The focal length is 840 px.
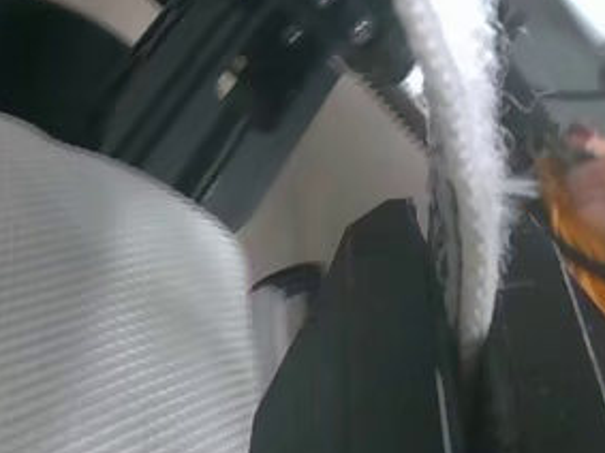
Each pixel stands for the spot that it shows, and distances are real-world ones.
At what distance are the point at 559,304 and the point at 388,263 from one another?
0.014 meters

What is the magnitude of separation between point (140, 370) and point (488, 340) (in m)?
0.058

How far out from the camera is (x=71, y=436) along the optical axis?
0.322 ft

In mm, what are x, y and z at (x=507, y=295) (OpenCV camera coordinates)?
(16, 5, 66)

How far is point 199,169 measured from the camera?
0.555 feet

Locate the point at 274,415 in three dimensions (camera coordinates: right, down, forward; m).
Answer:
(-0.002, 0.014, 0.063)

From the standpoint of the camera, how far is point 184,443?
11.0 cm

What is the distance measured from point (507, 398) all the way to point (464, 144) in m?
0.019

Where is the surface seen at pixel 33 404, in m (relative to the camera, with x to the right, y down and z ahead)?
(-0.030, 0.020, 0.097)

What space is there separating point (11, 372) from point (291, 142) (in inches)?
3.77

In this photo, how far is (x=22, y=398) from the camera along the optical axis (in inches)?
3.80

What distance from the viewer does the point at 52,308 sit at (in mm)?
106

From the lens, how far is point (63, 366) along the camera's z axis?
10.2cm

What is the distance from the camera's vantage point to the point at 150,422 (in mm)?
107

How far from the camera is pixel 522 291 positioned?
66 millimetres

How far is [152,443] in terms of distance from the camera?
106 millimetres
